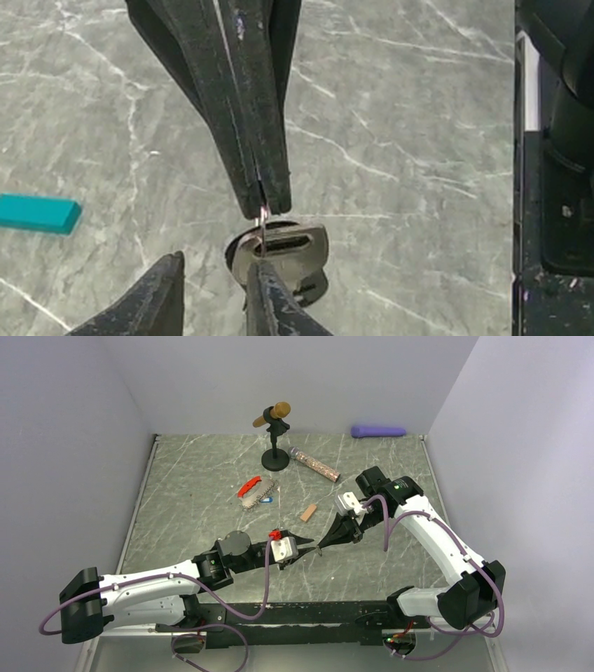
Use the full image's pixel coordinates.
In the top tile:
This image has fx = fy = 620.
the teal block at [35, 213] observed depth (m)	0.477
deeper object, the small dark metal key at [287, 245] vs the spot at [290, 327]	small dark metal key at [287, 245]
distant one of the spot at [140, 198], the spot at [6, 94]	spot at [6, 94]
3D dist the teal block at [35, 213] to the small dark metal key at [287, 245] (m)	0.390
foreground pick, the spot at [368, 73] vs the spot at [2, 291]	spot at [2, 291]
